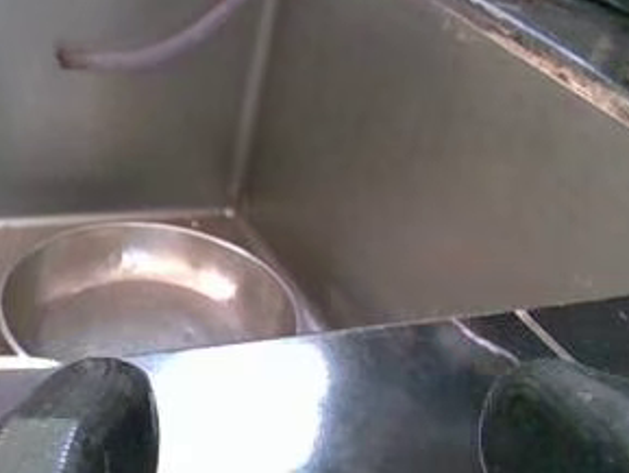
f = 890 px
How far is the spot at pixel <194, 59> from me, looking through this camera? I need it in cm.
Approximately 58.9 cm

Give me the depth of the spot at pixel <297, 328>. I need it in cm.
Approximately 52.7 cm

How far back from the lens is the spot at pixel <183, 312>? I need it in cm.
Approximately 54.5 cm

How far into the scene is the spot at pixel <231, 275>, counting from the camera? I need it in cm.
Approximately 56.2 cm

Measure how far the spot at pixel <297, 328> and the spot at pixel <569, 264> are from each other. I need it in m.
Approximately 0.188 m

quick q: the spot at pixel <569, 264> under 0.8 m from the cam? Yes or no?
Yes

